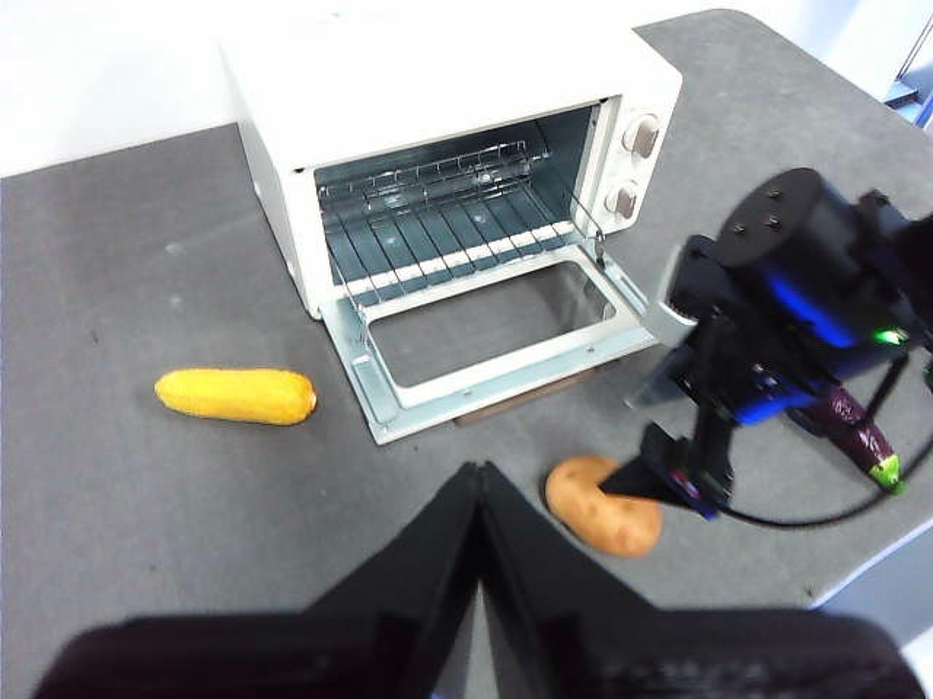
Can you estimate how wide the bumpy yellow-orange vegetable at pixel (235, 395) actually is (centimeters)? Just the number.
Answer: 4.3
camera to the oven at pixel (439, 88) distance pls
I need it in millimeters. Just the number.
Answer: 532
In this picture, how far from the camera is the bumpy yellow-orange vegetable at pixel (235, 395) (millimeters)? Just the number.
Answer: 546
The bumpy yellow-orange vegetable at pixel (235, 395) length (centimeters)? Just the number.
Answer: 13.6
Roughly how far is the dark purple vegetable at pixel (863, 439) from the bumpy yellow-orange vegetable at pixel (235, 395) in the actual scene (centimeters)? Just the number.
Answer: 53.2
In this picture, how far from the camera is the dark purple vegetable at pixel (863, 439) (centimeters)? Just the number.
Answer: 57.0
